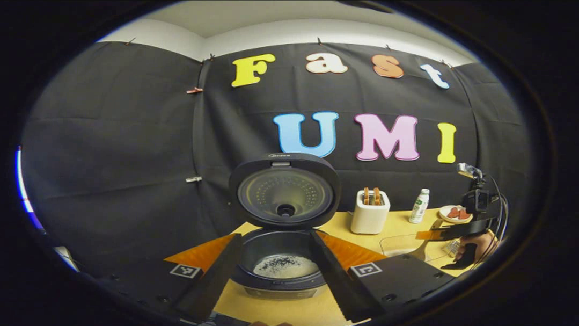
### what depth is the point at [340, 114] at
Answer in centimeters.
80.1

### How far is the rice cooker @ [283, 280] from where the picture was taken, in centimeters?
23.5

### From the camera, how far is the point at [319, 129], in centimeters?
83.4

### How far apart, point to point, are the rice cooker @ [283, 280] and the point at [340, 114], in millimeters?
803

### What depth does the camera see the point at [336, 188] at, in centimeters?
34.3

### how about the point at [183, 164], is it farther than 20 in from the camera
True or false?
True

